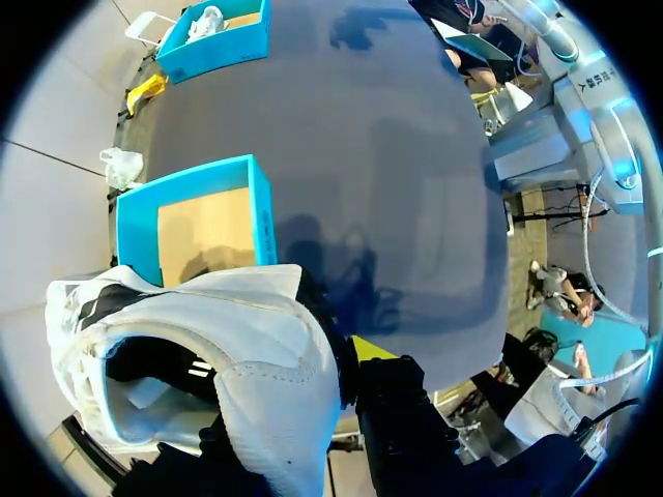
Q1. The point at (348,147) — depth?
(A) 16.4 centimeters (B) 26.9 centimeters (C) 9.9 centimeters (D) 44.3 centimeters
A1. D

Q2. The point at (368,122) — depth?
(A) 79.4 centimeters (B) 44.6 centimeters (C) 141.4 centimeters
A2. B

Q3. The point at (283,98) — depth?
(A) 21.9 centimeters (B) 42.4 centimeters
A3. B

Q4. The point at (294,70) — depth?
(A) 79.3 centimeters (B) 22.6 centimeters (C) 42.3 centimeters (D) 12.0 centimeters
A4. C

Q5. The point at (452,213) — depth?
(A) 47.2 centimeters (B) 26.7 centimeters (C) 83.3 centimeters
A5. A

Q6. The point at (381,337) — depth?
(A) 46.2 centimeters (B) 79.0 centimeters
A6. A

